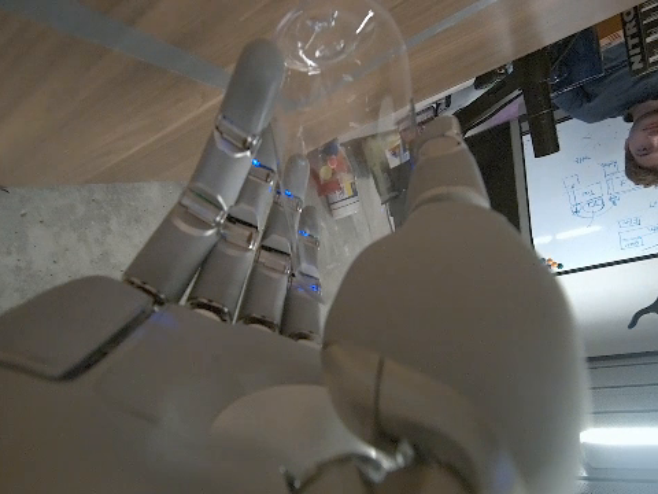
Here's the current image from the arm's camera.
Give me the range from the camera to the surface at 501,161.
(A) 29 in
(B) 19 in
(A) 29 in
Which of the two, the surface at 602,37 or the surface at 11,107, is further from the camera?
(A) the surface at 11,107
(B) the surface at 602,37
(B) the surface at 602,37
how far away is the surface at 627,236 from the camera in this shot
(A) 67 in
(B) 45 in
(A) 67 in
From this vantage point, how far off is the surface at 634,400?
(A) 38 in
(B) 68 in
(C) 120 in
(B) 68 in
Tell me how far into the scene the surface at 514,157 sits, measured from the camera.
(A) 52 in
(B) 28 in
(B) 28 in
